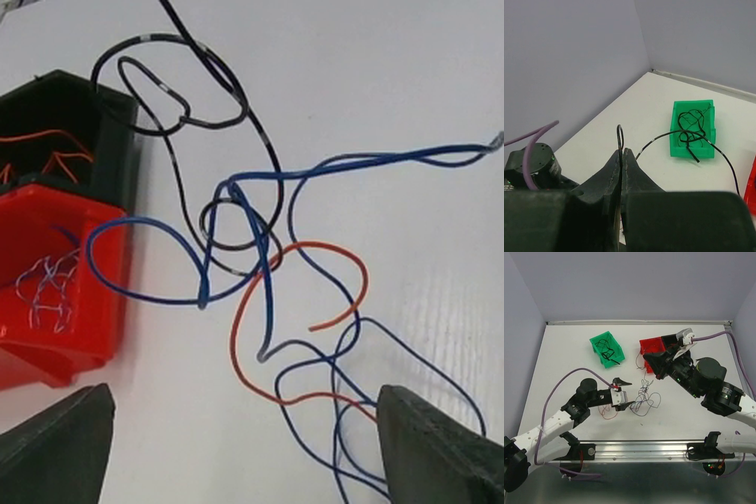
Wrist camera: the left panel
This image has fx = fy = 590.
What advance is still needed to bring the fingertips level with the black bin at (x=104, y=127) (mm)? 334 mm
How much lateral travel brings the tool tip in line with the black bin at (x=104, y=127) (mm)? Left by 120 mm
